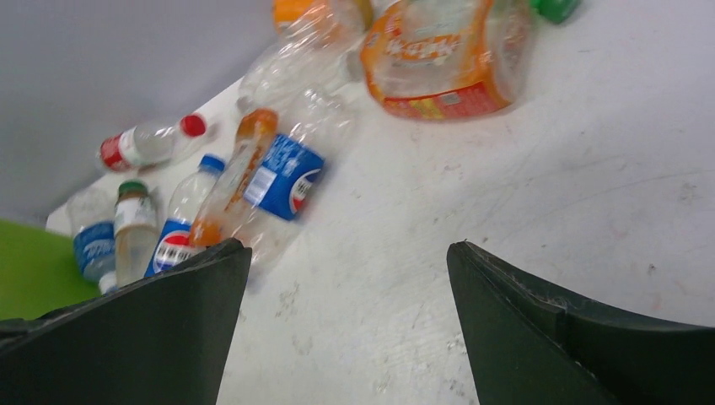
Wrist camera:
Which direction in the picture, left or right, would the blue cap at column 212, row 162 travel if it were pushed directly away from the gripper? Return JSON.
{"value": "left"}
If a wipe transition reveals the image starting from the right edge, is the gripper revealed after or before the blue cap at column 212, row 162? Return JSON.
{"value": "before"}
